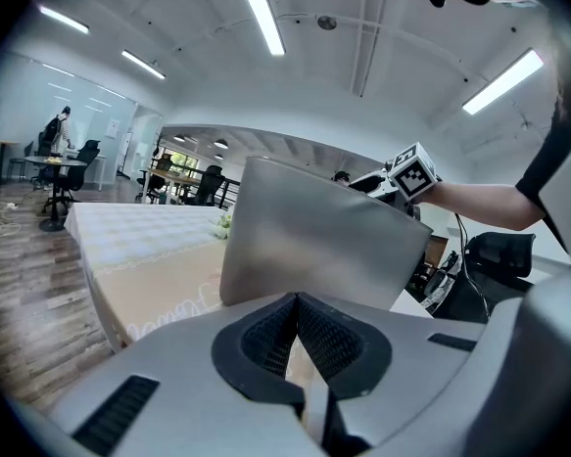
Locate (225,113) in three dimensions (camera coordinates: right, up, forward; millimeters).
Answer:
(-1558, 2901, 3036)

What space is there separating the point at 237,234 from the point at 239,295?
0.101 metres

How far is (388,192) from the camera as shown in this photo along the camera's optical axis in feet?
0.865

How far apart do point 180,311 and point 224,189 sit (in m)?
3.321

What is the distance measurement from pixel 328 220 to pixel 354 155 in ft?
10.520

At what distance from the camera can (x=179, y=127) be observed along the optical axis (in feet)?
12.135

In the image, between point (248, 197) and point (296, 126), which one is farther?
point (296, 126)

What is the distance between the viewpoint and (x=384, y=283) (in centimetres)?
21.4

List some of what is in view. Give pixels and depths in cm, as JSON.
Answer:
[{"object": "container", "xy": [314, 248], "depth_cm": 19.4}]

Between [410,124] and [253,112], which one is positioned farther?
[253,112]

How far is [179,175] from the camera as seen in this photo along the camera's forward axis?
269.6cm

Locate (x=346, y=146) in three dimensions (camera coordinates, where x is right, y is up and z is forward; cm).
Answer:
(121.4, 166.7, 260.0)

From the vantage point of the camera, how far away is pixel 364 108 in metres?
2.290

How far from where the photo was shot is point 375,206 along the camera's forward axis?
0.574ft

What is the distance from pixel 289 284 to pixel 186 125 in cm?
540.8

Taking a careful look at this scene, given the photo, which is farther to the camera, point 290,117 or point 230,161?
point 230,161

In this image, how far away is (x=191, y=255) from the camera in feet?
1.192

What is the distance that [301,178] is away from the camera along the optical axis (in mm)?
171
